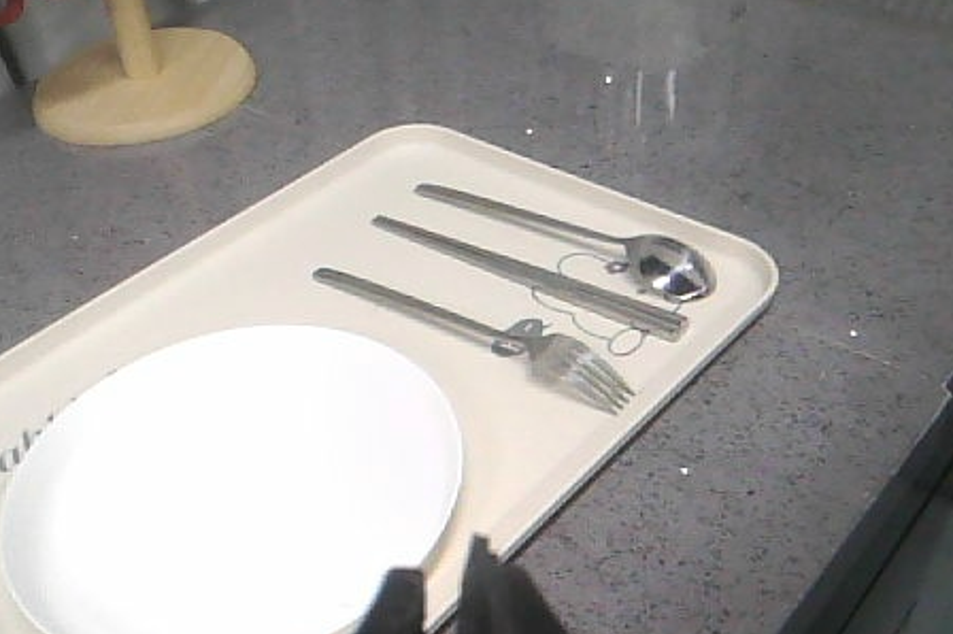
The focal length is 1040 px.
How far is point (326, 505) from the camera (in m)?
0.425
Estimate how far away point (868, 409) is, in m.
0.442
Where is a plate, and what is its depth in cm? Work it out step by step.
Location: (209, 518)
Edge pixels: (5, 502), (454, 502)
Apparent size = 454 - 5 = 449 px
Real size: about 18.1 cm
Depth = focal length * real size / apparent size = 1040 * 18.1 / 449 = 41.9 cm
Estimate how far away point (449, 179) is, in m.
0.606
